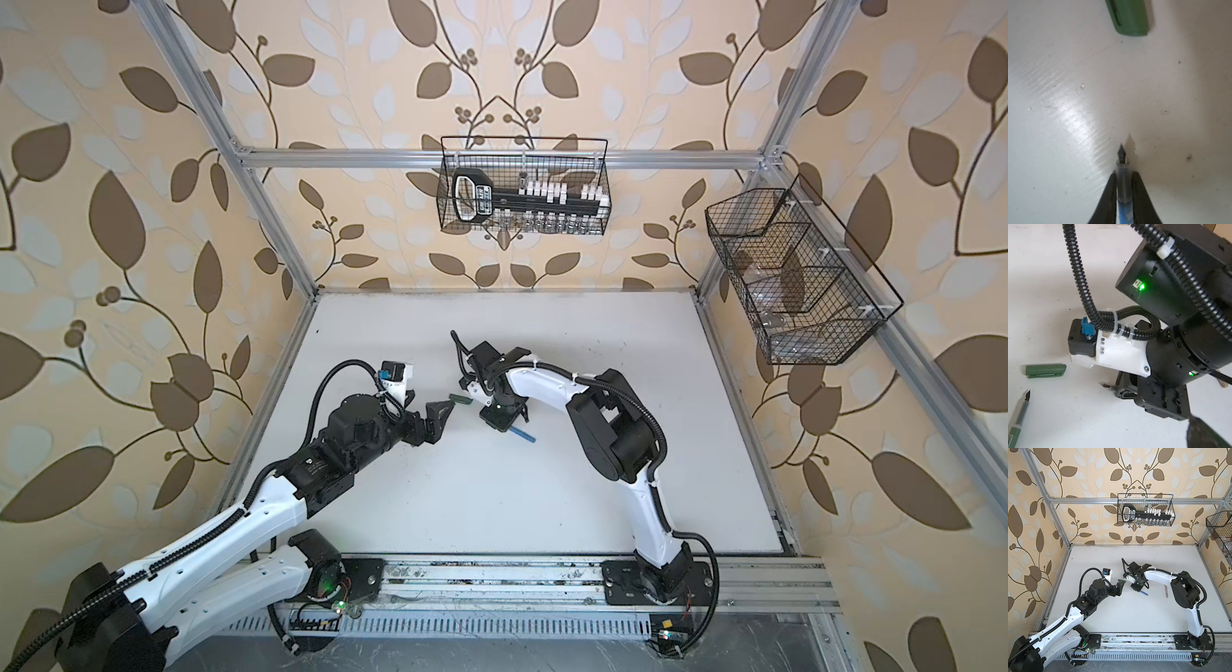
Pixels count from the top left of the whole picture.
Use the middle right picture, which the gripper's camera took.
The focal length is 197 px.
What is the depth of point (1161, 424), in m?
0.296
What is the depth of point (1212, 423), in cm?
32.1
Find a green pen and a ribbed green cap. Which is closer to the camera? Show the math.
Green pen: at (1011, 434), depth ~ 22.9 cm
Ribbed green cap: at (1044, 370), depth ~ 28.0 cm
Compare the depths: 22.9 < 28.0
Closer to the camera: green pen
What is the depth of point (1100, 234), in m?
0.554
